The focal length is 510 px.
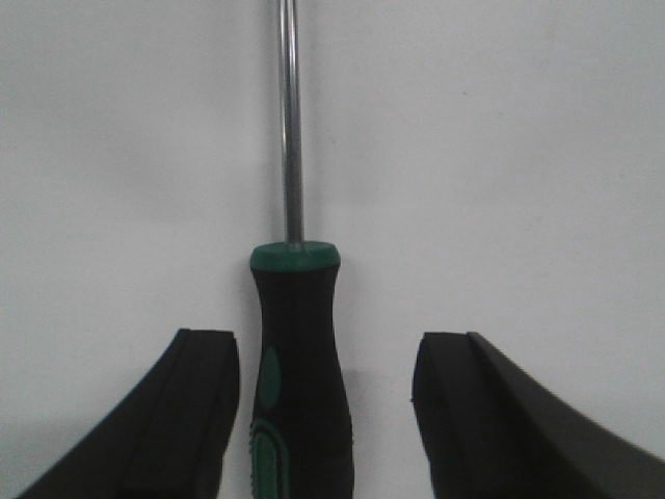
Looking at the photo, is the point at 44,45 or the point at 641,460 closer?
the point at 641,460

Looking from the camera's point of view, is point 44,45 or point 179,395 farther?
point 44,45

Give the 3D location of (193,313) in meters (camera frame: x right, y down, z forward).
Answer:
(-0.044, 0.026, 0.167)

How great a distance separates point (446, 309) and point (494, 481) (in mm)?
106

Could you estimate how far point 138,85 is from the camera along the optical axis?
15.7 centimetres

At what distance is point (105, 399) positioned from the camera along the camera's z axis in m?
0.167

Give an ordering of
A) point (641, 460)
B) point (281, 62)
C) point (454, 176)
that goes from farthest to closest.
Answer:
point (454, 176) > point (281, 62) > point (641, 460)

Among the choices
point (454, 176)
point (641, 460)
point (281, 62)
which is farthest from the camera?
point (454, 176)

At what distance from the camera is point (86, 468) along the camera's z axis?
71 millimetres

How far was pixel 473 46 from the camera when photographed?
16.7 centimetres

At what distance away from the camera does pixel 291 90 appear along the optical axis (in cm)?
15.1

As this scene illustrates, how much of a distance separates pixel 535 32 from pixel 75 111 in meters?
0.146

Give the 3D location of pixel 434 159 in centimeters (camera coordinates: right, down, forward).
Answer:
(3.4, -2.4, 17.1)

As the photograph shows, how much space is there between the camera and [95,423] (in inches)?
6.60

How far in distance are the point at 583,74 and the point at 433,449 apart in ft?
0.449

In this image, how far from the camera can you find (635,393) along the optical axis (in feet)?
0.620

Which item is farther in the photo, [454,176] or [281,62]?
[454,176]

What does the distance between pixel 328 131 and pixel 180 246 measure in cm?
6.0

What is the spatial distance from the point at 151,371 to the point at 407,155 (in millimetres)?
107

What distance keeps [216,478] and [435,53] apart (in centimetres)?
13.7

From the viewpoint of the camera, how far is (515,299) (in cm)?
17.9

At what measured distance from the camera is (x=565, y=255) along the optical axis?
17.9 centimetres

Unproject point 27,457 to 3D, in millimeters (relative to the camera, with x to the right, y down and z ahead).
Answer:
(-97, 72, 166)
